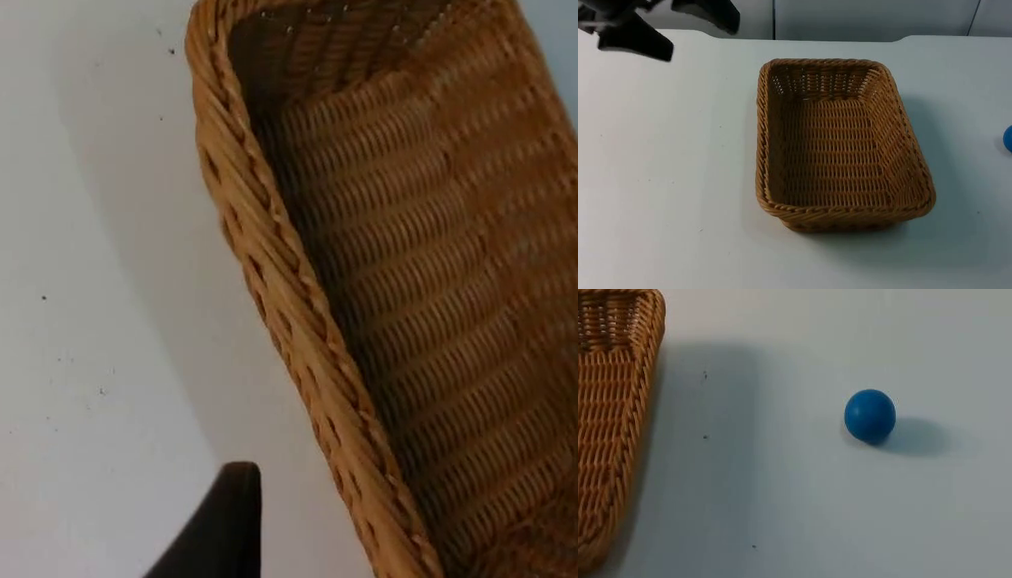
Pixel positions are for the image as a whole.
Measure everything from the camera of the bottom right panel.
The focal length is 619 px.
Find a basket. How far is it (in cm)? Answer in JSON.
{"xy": [637, 384], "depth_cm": 48.8}
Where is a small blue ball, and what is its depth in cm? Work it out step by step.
Location: (868, 414)
Edges: (846, 403), (893, 427)
Size in the image = sqrt((893 - 846)^2 + (427 - 403)^2) = 53 px
Physical size ≈ 4.3 cm
Distance from the camera = focal length * physical size / size in the image = 619 * 4.3 / 53 = 50.2 cm
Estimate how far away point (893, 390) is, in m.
0.565
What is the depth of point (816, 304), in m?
0.651
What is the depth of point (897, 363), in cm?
58.9
